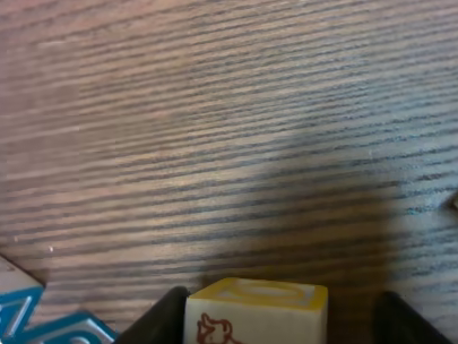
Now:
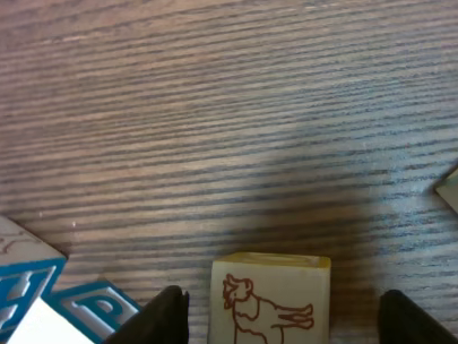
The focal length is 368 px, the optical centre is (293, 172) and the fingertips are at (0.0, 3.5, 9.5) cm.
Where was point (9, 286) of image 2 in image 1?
out of view
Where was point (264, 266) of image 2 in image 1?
[244, 305]
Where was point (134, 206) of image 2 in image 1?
[115, 228]
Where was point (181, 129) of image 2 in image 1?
[166, 141]
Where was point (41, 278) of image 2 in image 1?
[13, 312]
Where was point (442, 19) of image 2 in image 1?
[456, 7]
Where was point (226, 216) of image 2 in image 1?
[216, 237]
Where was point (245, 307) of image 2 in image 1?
out of view
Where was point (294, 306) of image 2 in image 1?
out of view
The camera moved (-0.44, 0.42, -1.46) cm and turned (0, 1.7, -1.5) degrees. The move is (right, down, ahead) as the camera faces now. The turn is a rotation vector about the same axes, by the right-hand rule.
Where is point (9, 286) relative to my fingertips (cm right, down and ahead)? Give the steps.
Same point in image 1: out of view, so can't triangulate
Depth by eye: about 10.9 cm
Right of the camera = (x - centre x) * depth / focal length = (9 - 293) * 10.9 / 368 = -8.4 cm
Down from the camera = (y - centre y) * depth / focal length = (286 - 172) * 10.9 / 368 = 3.4 cm
From the fingertips = (right, down, depth) - fingertips = (-8.4, 3.4, 10.9) - (0.0, 3.5, 9.5) = (-8.4, -0.1, 1.4) cm
Would closing now pinch that exact spot? no
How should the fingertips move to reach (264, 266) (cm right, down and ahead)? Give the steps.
Same point in image 1: (244, 305)
Lens distortion: small
With the camera's turn undone = (244, 305) rotated by (0, -1.7, 1.5) degrees = (229, 304)
Disparity in y = 304 - 266 = 38 px
Pixels from centre = 304 - 172 = 132 px
Depth = (focal length * move down - pixels from centre * move ahead) / disparity = (368 * 0.42 - 132 * (-1.46)) / 38 = (154.56 - (-192.72)) / 38 = 347.28 / 38 = 9.1 cm
Right of the camera = (x - centre x) * depth / focal length = (264 - 293) * 9.1 / 368 = -0.7 cm
Down from the camera = (y - centre y) * depth / focal length = (266 - 172) * 9.1 / 368 = 2.3 cm
From the fingertips = (right, down, depth) - fingertips = (-0.7, 2.3, 9.1) - (0.0, 3.5, 9.5) = (-0.7, -1.2, -0.4) cm
Would closing now pinch that exact spot? maybe
